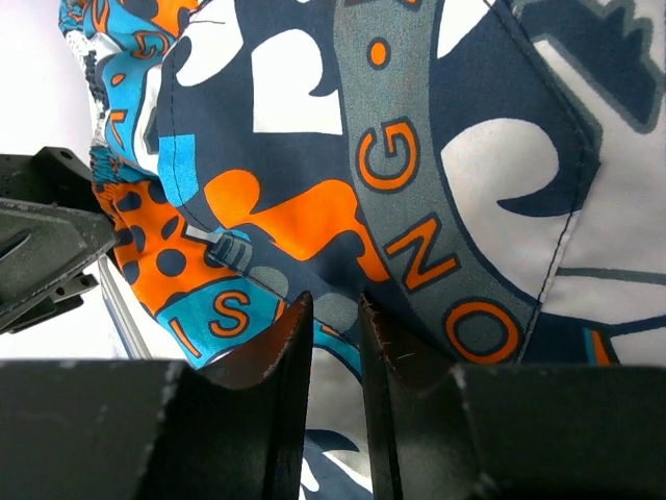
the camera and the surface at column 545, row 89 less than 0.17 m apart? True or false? true
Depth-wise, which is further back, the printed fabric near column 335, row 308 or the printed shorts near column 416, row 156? the printed fabric
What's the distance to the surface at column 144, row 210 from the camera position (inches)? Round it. 7 in
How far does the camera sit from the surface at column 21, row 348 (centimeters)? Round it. 62 cm
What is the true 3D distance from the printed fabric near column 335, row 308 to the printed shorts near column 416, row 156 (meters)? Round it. 0.07 m
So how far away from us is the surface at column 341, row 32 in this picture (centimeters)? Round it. 11 cm
